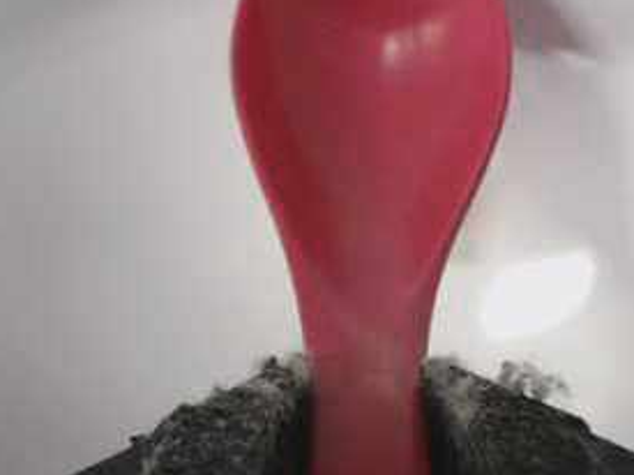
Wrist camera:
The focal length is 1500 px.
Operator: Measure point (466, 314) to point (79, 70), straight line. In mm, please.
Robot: 73
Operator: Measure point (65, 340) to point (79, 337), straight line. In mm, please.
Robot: 2
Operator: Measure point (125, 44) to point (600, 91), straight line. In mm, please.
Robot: 75
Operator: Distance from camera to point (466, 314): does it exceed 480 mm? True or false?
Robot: False
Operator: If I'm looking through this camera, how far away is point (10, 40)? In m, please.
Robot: 0.232
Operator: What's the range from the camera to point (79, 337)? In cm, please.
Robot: 24.6
